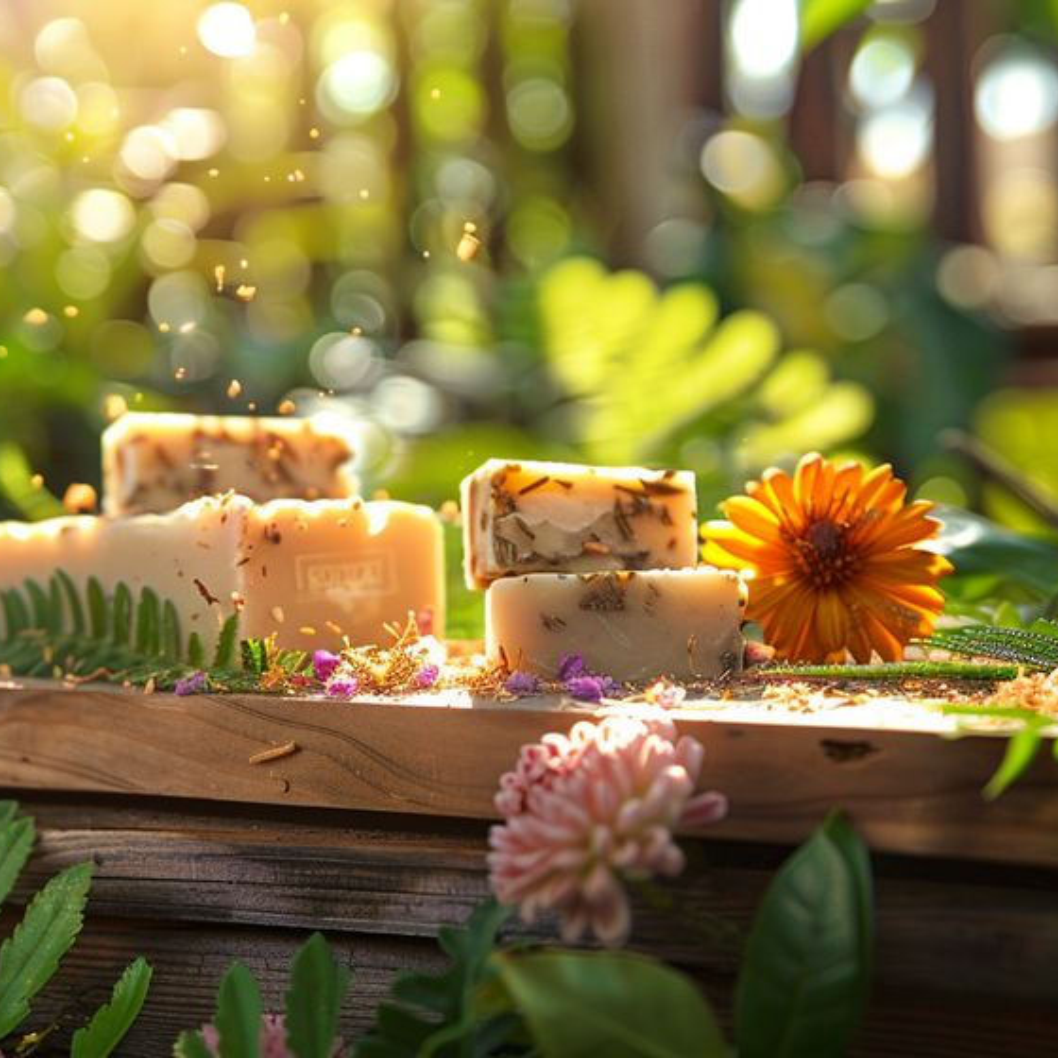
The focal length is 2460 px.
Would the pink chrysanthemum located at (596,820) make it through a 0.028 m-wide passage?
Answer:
no
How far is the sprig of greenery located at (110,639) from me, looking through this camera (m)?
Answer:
0.776 m or so.
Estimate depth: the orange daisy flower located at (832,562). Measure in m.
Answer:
The orange daisy flower located at (832,562) sits about 0.728 m away.
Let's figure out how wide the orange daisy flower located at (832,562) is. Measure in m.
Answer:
0.072 m or so.
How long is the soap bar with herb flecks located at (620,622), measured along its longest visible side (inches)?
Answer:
About 2.8 in, I think.
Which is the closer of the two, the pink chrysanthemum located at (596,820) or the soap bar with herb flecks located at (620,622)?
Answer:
Looks like the pink chrysanthemum.
